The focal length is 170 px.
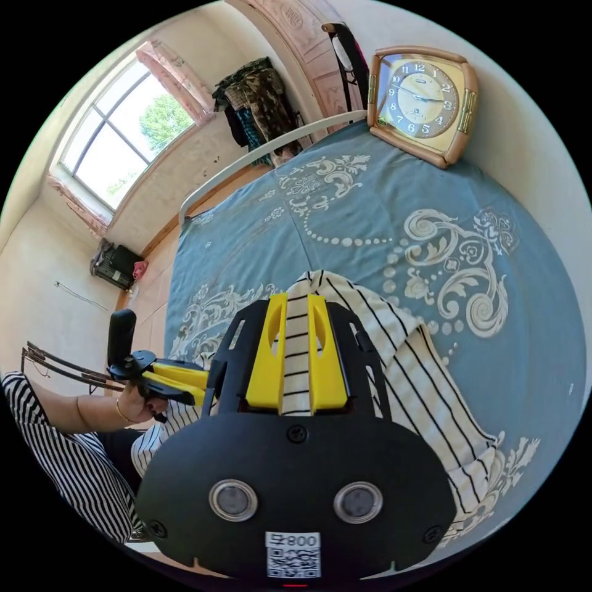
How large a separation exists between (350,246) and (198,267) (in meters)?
0.411

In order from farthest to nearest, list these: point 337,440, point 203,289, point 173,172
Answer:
point 173,172
point 203,289
point 337,440

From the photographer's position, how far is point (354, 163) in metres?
0.374

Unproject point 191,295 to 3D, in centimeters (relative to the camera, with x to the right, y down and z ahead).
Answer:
(-27.9, -1.0, 40.4)

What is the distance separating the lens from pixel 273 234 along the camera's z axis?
1.219ft

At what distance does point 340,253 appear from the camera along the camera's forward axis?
0.287 meters

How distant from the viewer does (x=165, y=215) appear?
2.290 metres

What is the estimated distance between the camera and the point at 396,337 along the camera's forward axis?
0.194 metres

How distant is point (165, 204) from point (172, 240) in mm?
693

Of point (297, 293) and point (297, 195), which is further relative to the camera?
point (297, 195)

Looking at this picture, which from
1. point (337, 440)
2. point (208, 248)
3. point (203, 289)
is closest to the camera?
point (337, 440)

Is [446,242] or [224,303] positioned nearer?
[446,242]

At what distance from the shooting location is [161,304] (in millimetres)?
1576

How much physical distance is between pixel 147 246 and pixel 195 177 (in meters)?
1.749

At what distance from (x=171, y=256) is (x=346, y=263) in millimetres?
2597

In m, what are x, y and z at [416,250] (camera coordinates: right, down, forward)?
(0.192, -0.079, 0.233)

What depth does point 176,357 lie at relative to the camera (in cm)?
33.9

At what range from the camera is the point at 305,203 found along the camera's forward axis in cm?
37.6

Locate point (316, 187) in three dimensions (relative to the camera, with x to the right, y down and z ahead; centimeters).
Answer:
(4.9, -28.6, 38.7)

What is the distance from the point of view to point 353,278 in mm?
260

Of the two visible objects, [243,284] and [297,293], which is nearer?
[297,293]

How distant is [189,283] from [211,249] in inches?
4.58

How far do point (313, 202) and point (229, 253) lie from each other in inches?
9.54
